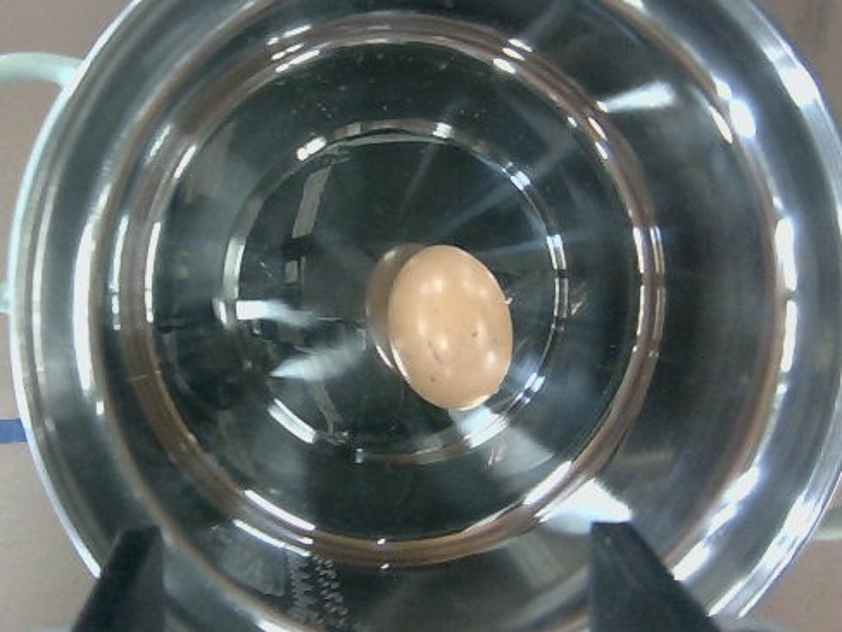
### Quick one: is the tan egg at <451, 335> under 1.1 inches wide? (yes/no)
no

